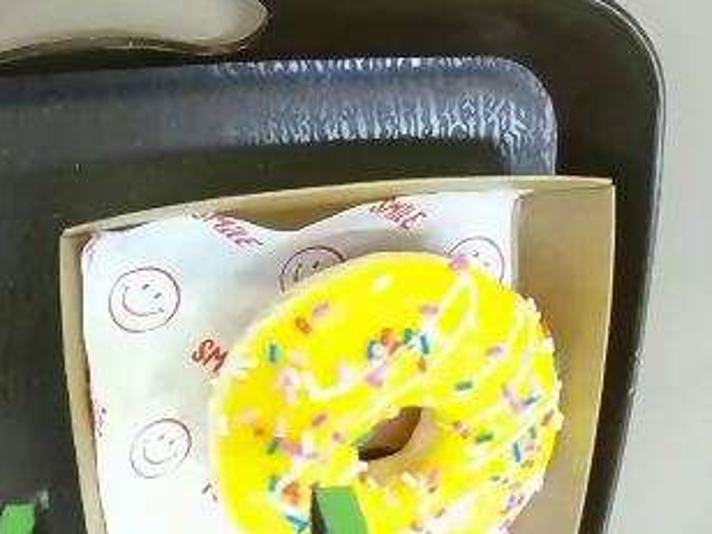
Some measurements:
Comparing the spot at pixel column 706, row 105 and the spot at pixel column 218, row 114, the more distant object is the spot at pixel column 706, row 105.
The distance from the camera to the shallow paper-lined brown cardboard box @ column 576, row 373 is 223 mm.
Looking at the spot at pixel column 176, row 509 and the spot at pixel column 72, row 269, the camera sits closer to the spot at pixel column 72, row 269.
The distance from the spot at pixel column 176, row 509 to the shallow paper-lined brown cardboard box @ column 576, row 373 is 118 mm.
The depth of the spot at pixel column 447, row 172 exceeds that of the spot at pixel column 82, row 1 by 40 mm.
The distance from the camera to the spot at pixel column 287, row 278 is 208 mm.
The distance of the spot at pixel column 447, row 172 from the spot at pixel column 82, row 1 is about 106 mm.
